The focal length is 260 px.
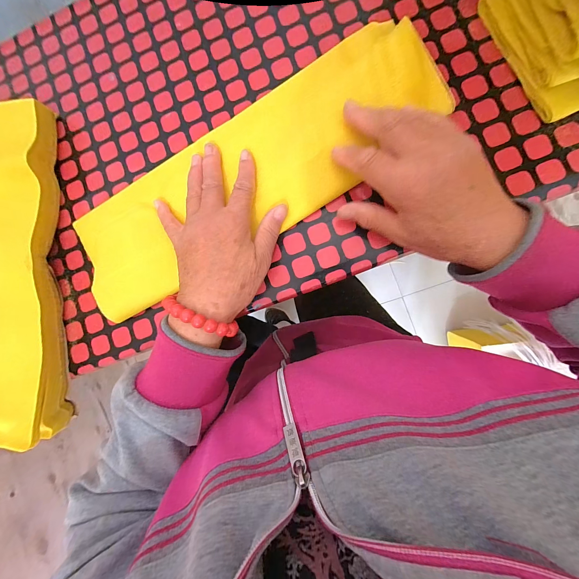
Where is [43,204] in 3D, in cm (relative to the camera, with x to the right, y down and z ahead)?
(-26.4, -9.2, 27.4)

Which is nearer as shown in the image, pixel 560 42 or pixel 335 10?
pixel 560 42

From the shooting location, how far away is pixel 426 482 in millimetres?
141

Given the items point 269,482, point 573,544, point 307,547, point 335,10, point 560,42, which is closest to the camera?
point 573,544

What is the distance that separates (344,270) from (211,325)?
0.434ft

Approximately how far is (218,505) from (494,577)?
0.138 m

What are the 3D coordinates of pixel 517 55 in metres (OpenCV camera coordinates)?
(0.199, -0.205, 0.223)

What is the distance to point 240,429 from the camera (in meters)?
0.214

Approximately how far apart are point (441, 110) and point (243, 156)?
18.2 centimetres

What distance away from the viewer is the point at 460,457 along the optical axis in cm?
14.8

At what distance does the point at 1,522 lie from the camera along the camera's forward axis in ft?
1.248

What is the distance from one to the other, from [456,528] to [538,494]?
4.5cm

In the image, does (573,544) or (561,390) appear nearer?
(573,544)

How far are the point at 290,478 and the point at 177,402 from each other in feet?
0.359

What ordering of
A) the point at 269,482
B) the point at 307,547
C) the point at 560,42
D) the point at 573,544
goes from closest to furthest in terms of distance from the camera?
the point at 573,544, the point at 307,547, the point at 269,482, the point at 560,42

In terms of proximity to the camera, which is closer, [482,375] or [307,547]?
[307,547]

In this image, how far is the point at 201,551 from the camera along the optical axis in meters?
0.140

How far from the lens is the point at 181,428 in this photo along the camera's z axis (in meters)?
0.211

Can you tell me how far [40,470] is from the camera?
1.479ft

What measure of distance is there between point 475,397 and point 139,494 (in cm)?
27.8

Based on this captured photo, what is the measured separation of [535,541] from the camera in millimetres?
111

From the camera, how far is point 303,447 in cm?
18.5

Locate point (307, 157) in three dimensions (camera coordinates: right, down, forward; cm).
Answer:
(1.7, -12.4, 24.0)
